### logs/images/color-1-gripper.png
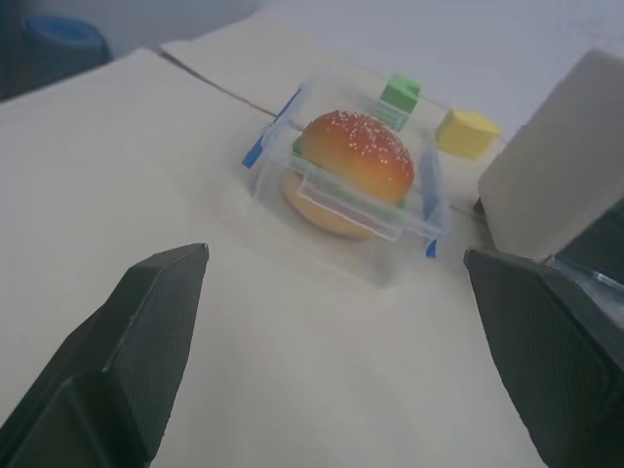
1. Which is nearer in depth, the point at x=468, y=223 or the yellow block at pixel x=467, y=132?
The point at x=468, y=223
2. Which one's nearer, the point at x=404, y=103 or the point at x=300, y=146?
The point at x=300, y=146
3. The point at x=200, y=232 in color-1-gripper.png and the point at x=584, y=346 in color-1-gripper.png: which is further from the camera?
The point at x=200, y=232 in color-1-gripper.png
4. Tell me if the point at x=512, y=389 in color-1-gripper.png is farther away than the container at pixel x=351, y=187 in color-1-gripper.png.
No
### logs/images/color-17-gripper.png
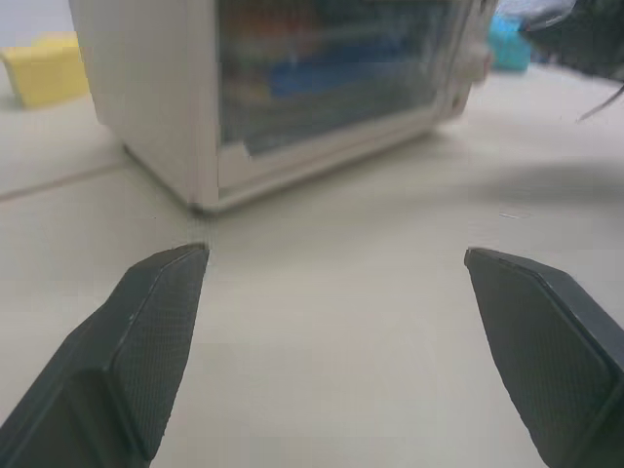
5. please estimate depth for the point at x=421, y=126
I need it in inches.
~14.5 inches
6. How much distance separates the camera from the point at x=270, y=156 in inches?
~10.4 inches
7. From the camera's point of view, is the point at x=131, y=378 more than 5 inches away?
No
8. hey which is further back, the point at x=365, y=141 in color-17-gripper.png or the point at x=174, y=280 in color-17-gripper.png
The point at x=365, y=141 in color-17-gripper.png
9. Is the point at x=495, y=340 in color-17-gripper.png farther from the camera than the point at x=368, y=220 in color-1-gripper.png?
No
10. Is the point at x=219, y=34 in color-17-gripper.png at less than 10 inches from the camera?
Yes
